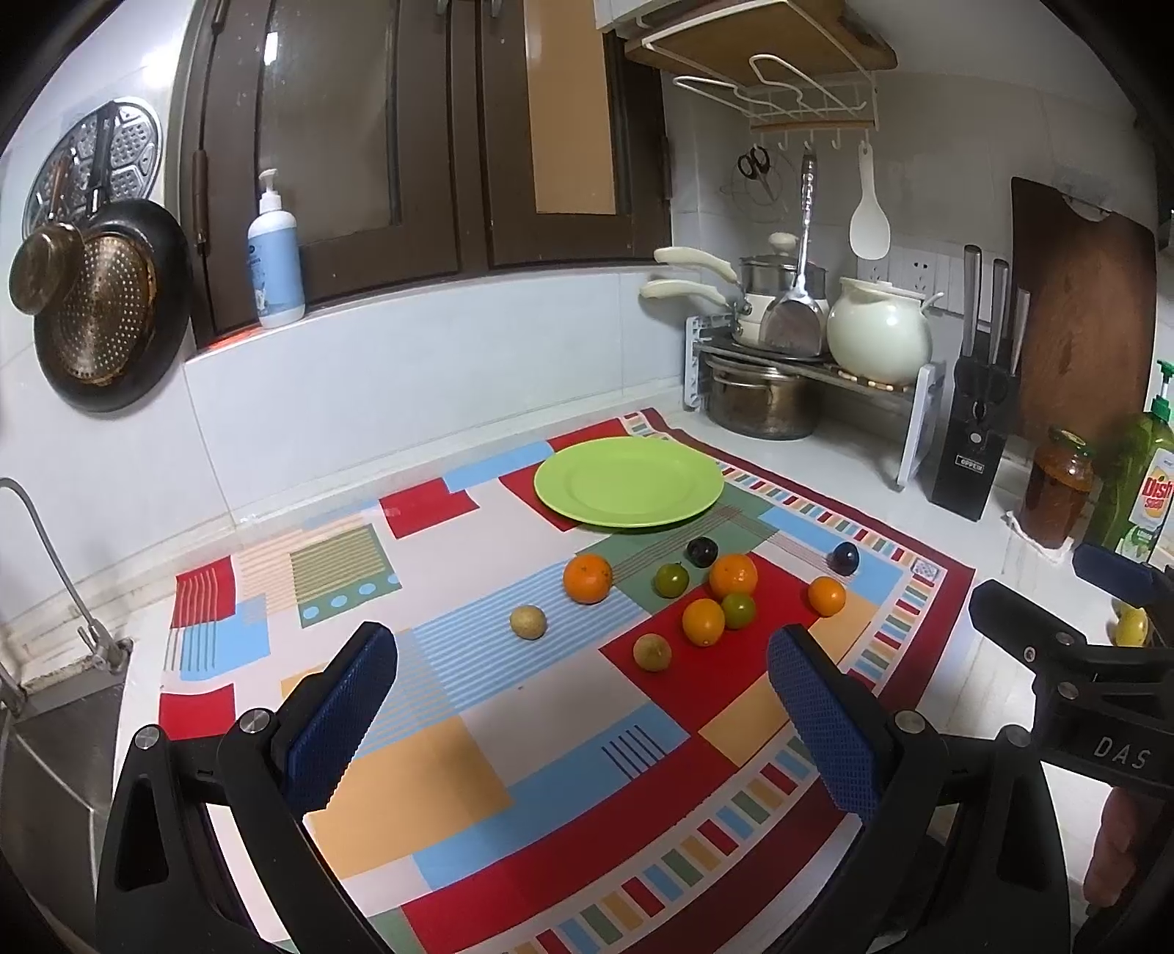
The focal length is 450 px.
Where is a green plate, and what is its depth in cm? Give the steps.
Location: (609, 481)
Edges: (534, 482), (723, 482)
Span in the image = 723 − 534 = 189 px
True span ≈ 21.6 cm
Distance from the camera = focal length × true span ÷ span in the image = 450 × 21.6 ÷ 189 = 51.4 cm
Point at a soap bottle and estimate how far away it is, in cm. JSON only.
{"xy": [275, 266], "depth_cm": 34.8}
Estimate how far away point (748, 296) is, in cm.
59.7
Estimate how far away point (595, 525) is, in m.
0.466
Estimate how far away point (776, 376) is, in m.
0.582
